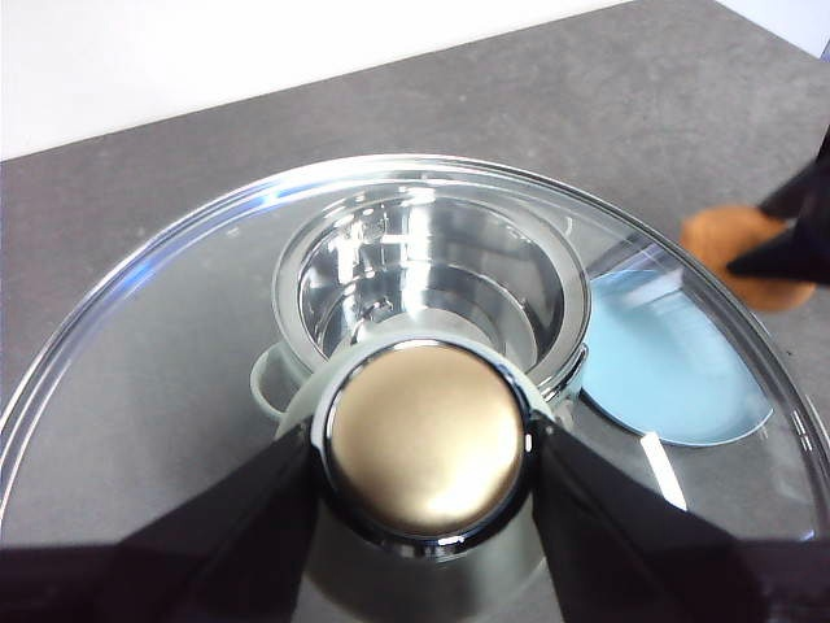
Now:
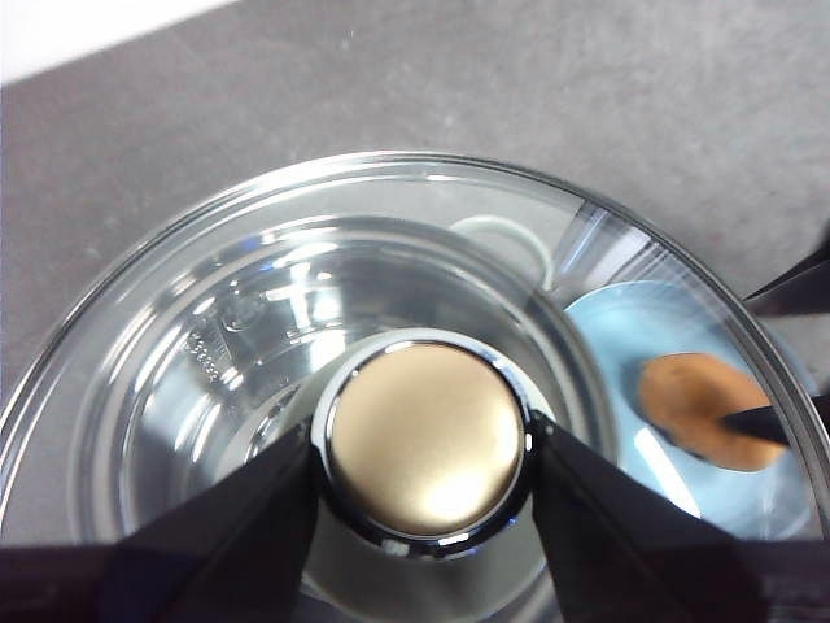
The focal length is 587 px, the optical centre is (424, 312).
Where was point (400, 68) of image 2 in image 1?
[500, 116]
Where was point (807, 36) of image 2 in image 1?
out of view
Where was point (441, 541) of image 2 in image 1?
moved
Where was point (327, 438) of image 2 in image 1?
moved
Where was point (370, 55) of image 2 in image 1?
[479, 106]
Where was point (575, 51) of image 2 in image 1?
[640, 115]
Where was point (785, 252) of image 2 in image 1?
hidden
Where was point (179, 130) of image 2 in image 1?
[338, 141]
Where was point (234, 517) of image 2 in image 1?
on the gripper
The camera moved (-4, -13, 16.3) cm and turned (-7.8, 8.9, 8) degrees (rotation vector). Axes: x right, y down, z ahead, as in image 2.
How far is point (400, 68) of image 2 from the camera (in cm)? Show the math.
Match in image 1: (500, 116)
Lens distortion: small
Without the rotation = (500, 116) rotated by (7.8, -8.9, -8) degrees = (375, 21)
Parallax in y = 21 - 68 = -47 px
Pixels from centre = 21 - 312 = -291 px
Depth = (focal length * move down - pixels from centre * move ahead) / parallax = (587 * (-13) - (-291) * 16.3) / (-47) = (-7631 - (-4743.3)) / (-47) = -2887.7 / (-47) = 61.4 cm
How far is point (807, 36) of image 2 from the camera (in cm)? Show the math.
Match in image 1: out of view, so can't triangulate
Depth by eye ≈ 69.4 cm
